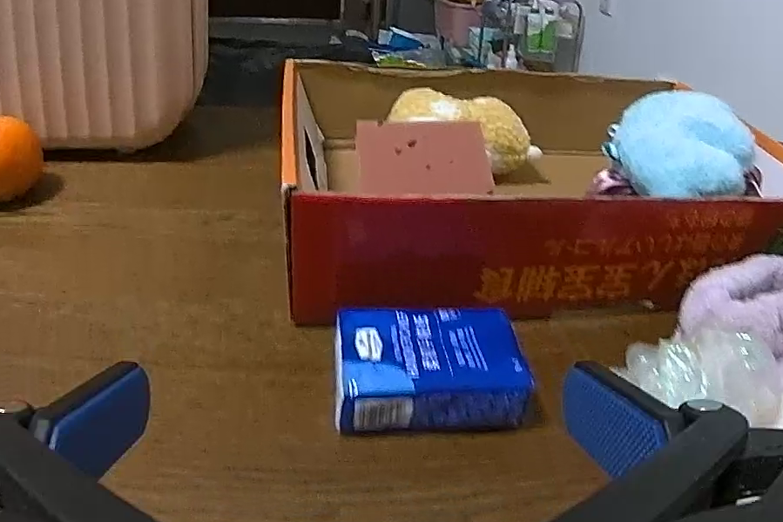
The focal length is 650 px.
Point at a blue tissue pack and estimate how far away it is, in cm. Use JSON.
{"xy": [432, 367], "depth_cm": 24.2}
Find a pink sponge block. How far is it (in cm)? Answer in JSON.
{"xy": [422, 157], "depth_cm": 34.1}
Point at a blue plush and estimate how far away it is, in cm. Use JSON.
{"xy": [679, 147], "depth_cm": 33.2}
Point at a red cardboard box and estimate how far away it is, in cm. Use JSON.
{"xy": [500, 254], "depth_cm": 29.1}
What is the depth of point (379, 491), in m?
0.219
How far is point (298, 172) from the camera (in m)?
0.298
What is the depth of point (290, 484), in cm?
22.0
